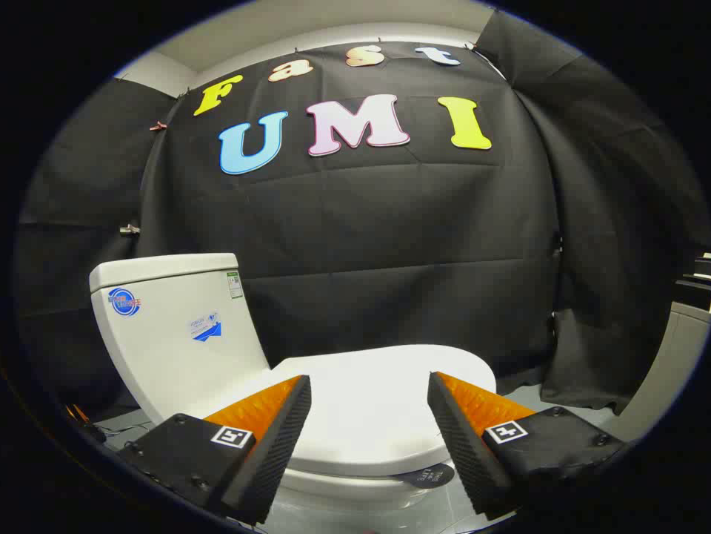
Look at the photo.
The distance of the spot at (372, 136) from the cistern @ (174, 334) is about 85.7 cm.
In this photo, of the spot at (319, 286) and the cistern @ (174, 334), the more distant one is the spot at (319, 286).
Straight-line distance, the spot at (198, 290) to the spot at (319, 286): 42.8 cm.
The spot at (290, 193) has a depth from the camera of 77.6 cm.
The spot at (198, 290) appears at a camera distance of 39.5 cm.
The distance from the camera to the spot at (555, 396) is 54.8 cm.
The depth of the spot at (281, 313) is 79.5 cm.
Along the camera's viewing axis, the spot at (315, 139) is 75.9 cm out.
